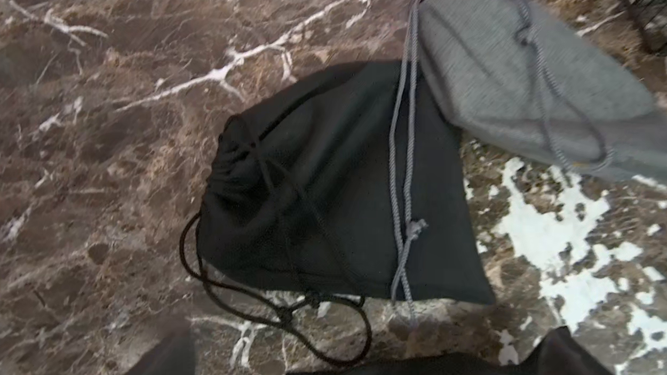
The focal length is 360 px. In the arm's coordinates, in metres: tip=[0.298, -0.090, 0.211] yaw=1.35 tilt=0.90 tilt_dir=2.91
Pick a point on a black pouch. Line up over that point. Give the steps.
Black pouch: at (296, 221)
Going straight down, the gripper lands at: (360, 330)
Gap right in the picture: about -0.042 m
Gap up in the picture: about 0.060 m
Picture right, in the arm's axes = (cos(yaw), sin(yaw)) = (cos(1.35), sin(1.35)) = (0.219, 0.976)
Picture up, in the arm's axes = (-sin(yaw), cos(yaw)) = (-0.976, 0.219)
Move = gap right * picture right + gap up * picture up = -0.042 * (0.219, 0.976) + 0.060 * (-0.976, 0.219) = (-0.068, -0.028) m
New position = tip + move = (0.298, -0.090) + (-0.068, -0.028) = (0.230, -0.118) m
Length of the move = sqrt((-0.068)^2 + (-0.028)^2) = 0.074 m
Lined up before the move (within 0.02 m)? 0.074 >= 0.02, so no
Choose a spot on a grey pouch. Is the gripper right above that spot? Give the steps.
Grey pouch: at (523, 84)
Going straight down, the gripper lands at: (360, 330)
Gap right in the picture: about 0.109 m
Gap up in the picture: about 0.141 m
Picture right, in the arm's axes = (cos(yaw), sin(yaw)) = (cos(1.35), sin(1.35)) = (0.219, 0.976)
Picture up, in the arm's axes = (-sin(yaw), cos(yaw)) = (-0.976, 0.219)
Move = gap right * picture right + gap up * picture up = 0.109 * (0.219, 0.976) + 0.141 * (-0.976, 0.219) = (-0.114, 0.137) m
New position = tip + move = (0.298, -0.090) + (-0.114, 0.137) = (0.184, 0.047) m
Length of the move = sqrt((-0.114)^2 + 0.137^2) = 0.178 m
Lined up (within 0.02 m)? 0.178 >= 0.02, so no
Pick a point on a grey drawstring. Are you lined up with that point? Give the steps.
Grey drawstring: at (410, 228)
Going straight down, the gripper lands at: (360, 330)
Gap right in the picture: about 0.031 m
Gap up in the picture: about 0.056 m
Picture right, in the arm's axes = (cos(yaw), sin(yaw)) = (cos(1.35), sin(1.35)) = (0.219, 0.976)
Picture up, in the arm's axes = (-sin(yaw), cos(yaw)) = (-0.976, 0.219)
Move = gap right * picture right + gap up * picture up = 0.031 * (0.219, 0.976) + 0.056 * (-0.976, 0.219) = (-0.048, 0.043) m
New position = tip + move = (0.298, -0.090) + (-0.048, 0.043) = (0.250, -0.047) m
Length of the move = sqrt((-0.048)^2 + 0.043^2) = 0.064 m
Lined up (within 0.02 m)? 0.064 >= 0.02, so no
